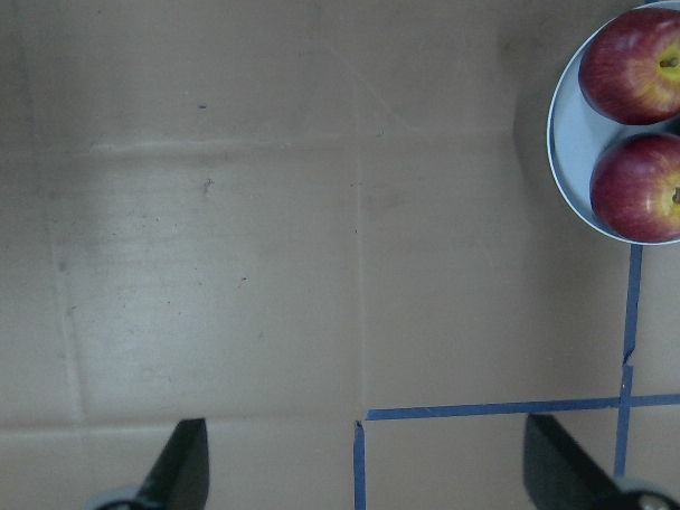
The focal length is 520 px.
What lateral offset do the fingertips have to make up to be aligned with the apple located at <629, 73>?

0.184 metres to the right

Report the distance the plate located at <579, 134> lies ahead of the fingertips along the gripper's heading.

0.259 metres

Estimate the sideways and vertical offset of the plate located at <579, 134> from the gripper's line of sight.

0.185 metres to the right / 0.117 metres up

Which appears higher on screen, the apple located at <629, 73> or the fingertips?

the apple located at <629, 73>

